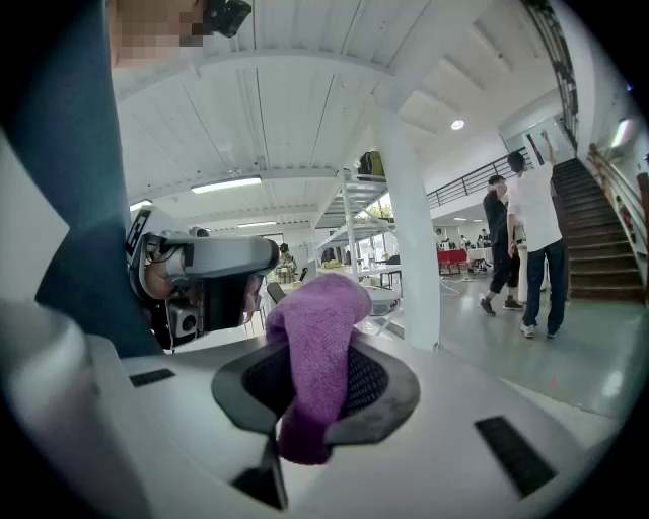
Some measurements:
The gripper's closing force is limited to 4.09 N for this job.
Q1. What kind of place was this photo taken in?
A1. A large indoor hall

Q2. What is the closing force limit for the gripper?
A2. 4.09 N

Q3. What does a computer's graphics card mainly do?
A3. It processes and produces the images shown on the screen.

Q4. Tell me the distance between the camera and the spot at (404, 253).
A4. 121 centimetres.

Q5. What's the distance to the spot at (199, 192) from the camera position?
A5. 199 centimetres.

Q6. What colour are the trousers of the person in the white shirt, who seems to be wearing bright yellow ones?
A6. Blue

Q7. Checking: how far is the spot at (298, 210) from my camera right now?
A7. 438 centimetres.

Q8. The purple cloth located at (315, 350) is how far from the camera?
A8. 8 centimetres.

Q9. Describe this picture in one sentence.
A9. A wide-angle wrist view shows a gripper holding a purple cloth in a bright white hall, with another robotic device to the left and people standing near a staircase.

